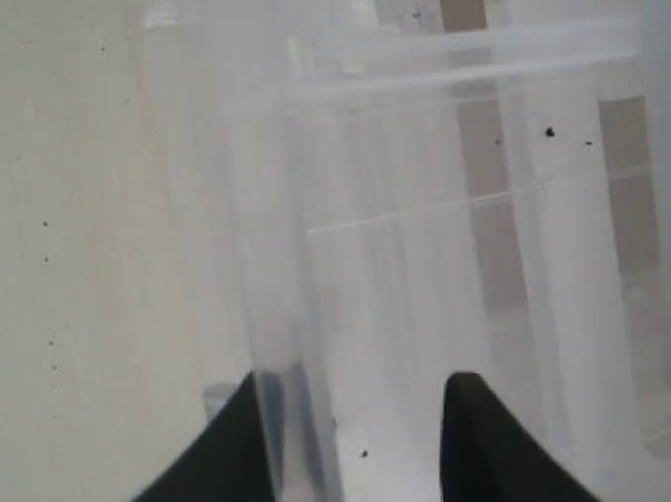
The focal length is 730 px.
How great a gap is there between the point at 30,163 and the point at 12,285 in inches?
1.86

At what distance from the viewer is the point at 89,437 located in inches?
11.93

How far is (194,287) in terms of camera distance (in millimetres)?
310

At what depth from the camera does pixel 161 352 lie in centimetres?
30.9

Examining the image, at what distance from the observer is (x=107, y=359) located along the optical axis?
30.2 centimetres

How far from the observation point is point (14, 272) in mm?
288

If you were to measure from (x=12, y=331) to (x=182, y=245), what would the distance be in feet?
0.231

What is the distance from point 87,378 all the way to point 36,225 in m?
0.064

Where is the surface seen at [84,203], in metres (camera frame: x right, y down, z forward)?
(-0.098, -0.019, 0.294)

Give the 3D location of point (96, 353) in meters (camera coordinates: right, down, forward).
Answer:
(-0.095, 0.041, 0.301)

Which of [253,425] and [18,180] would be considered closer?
[253,425]

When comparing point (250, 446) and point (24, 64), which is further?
point (24, 64)

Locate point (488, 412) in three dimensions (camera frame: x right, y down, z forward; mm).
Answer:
(22, 23, 105)

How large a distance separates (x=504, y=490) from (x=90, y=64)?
0.257 meters

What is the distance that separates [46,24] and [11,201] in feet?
0.225

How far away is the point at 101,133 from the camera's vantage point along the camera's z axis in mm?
293

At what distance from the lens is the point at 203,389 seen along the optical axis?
31.6 cm

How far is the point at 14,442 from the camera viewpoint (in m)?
0.294

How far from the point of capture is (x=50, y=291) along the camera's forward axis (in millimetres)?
293
